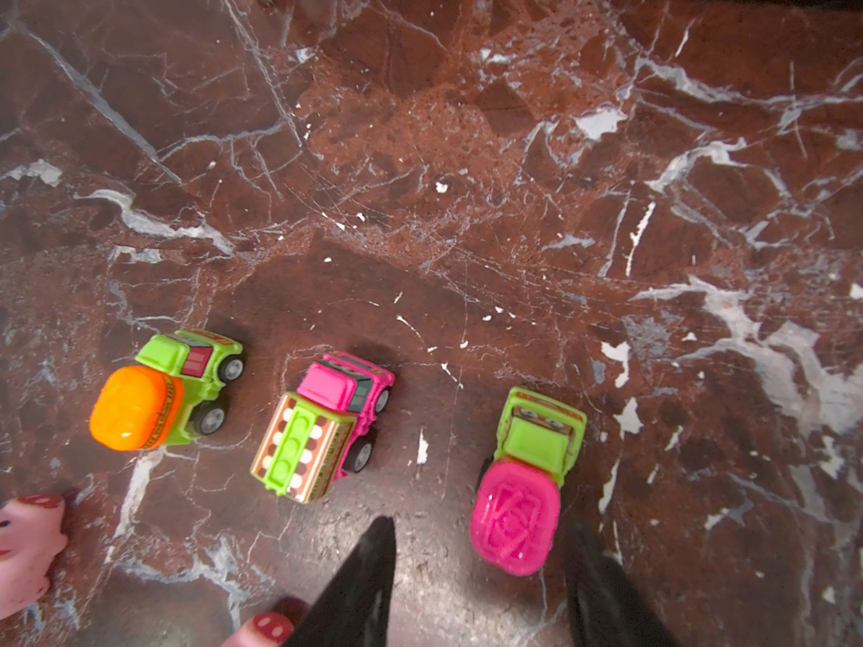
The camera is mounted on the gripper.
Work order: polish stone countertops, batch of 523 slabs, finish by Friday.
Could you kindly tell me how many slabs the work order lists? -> The work order lists 523 slabs.
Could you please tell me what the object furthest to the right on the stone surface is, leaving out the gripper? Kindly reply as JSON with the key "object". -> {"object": "toy truck"}
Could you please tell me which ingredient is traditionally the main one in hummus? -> Chickpeas.
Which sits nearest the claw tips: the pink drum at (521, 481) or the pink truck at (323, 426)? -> The pink drum
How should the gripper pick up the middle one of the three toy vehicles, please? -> Please grasp it gently by both sides of its body and lift it straight up, so its wheels don't roll away.
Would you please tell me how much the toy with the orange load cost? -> I'm sorry, but the price of that toy can't be told from the photo.
